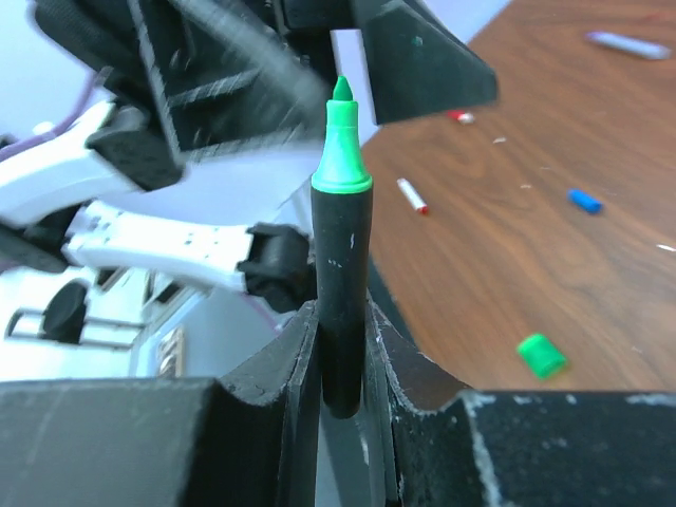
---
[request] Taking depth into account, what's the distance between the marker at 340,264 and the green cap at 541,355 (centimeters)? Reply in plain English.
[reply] Measured in 3D, the distance from the marker at 340,264 to the green cap at 541,355 is 29.8 centimetres.
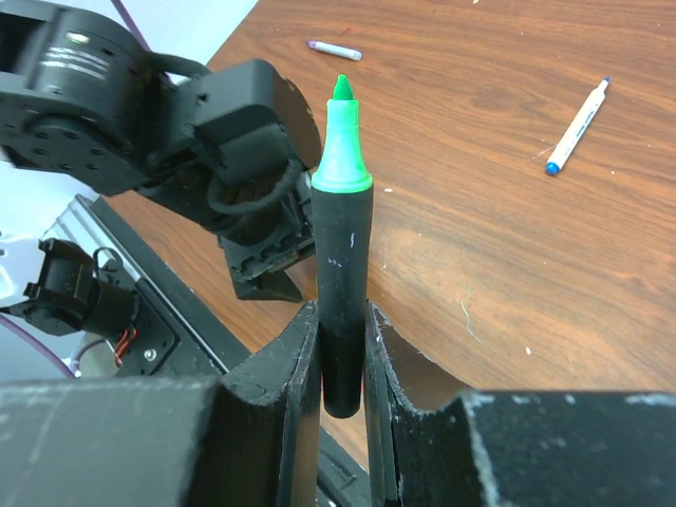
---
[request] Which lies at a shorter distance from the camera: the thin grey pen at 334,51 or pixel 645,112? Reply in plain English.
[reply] Comparing how far the thin grey pen at 334,51 and pixel 645,112 are from the camera, the nearer is pixel 645,112.
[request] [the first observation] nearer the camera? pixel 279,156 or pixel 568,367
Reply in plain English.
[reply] Of pixel 279,156 and pixel 568,367, the one in front from the camera's view is pixel 568,367.
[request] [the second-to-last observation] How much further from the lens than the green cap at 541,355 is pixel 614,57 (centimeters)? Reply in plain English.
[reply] Along the viewing axis, pixel 614,57 lies beyond the green cap at 541,355 by 10.7 centimetres.
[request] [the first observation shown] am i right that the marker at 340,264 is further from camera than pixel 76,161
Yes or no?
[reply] no
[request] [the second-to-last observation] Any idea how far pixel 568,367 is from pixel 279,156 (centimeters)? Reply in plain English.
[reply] The straight-line distance between pixel 568,367 and pixel 279,156 is 56.5 centimetres.
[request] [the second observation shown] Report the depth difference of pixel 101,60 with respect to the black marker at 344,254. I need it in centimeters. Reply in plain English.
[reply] Pixel 101,60 is farther from the camera than the black marker at 344,254 by 9.9 centimetres.
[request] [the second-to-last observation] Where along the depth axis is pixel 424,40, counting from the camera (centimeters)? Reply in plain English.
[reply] The depth of pixel 424,40 is 17.9 centimetres.
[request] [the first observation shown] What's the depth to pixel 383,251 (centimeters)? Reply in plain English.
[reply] Pixel 383,251 is at a depth of 55.3 centimetres.
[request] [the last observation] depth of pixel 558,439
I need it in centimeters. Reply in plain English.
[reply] Pixel 558,439 lies at roughly 3.1 centimetres from the camera.
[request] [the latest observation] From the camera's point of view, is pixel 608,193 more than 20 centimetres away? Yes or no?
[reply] yes
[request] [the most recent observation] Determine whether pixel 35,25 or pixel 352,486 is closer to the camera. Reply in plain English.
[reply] Of pixel 35,25 and pixel 352,486, the lower depth value goes to pixel 35,25.
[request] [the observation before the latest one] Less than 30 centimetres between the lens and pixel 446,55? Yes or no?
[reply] yes
